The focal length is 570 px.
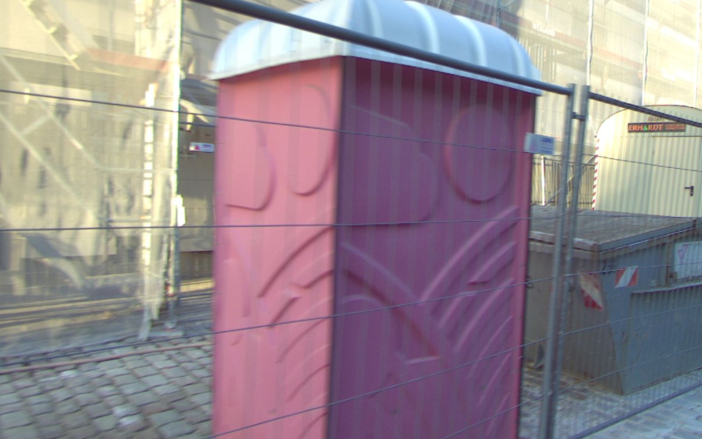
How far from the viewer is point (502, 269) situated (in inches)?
188

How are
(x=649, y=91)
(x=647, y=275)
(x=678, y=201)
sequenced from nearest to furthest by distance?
1. (x=647, y=275)
2. (x=678, y=201)
3. (x=649, y=91)

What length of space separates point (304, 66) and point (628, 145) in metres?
9.68

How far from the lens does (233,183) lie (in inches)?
116

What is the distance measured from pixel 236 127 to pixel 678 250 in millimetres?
3667

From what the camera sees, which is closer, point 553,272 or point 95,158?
point 553,272

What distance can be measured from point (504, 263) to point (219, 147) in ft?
8.82

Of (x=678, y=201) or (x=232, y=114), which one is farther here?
(x=678, y=201)

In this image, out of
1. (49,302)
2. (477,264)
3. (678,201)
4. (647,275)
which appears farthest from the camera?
(678,201)

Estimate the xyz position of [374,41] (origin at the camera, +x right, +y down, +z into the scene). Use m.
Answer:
(0.08, -0.60, 1.97)

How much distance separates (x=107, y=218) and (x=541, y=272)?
3.71 metres

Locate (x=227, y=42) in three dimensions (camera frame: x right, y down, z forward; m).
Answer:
(-0.63, -0.88, 2.96)

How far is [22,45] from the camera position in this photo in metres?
6.96

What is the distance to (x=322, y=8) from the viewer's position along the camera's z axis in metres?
1.60

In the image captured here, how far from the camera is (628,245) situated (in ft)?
12.7

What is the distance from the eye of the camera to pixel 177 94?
1.35 metres

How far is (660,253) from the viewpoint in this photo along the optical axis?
4318 mm

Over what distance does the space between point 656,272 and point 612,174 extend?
6571mm

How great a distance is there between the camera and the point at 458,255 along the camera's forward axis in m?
5.14

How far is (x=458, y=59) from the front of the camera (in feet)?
7.74

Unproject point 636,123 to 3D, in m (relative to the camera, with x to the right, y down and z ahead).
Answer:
(5.07, -1.64, 9.77)

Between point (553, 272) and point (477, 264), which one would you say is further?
point (477, 264)

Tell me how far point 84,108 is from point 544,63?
4.25 m
